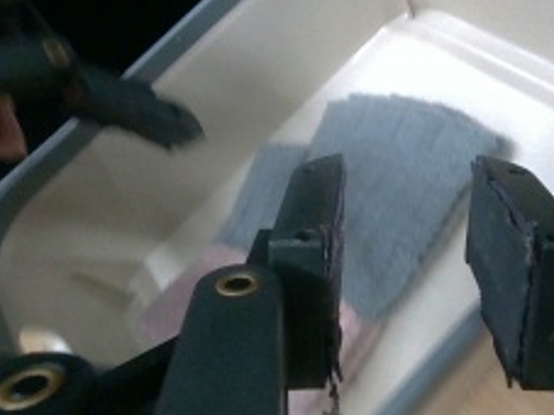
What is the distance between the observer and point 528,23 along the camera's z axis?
23.6cm

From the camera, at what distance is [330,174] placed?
0.100m

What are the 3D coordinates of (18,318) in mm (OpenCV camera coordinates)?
(-106, 46, 241)

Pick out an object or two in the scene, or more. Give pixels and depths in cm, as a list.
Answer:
- glove [401,152]: 24.3 cm

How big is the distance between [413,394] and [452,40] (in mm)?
212

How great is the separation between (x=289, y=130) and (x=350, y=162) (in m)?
0.063

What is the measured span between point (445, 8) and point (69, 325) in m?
0.250

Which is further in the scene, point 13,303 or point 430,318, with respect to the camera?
point 13,303

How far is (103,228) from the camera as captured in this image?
0.287 meters

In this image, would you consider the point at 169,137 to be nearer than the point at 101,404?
No

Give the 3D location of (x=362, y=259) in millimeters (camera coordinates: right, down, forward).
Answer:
(38, 23, 231)

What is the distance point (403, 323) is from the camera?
0.224m

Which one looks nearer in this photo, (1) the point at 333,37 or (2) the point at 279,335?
(2) the point at 279,335

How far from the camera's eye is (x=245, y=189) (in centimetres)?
26.9

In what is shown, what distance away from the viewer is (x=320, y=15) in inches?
11.14

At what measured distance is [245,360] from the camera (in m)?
0.061

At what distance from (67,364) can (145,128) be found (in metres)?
0.121

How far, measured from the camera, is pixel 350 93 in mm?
296
